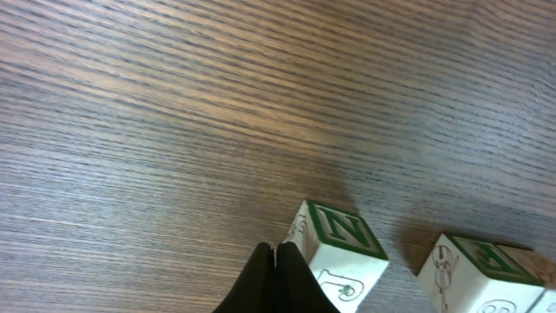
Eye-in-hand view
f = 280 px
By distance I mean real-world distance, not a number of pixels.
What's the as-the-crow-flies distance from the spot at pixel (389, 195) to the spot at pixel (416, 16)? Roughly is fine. 0.07m
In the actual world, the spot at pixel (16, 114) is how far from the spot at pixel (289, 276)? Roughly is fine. 0.11m
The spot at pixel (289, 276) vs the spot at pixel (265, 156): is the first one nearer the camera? yes
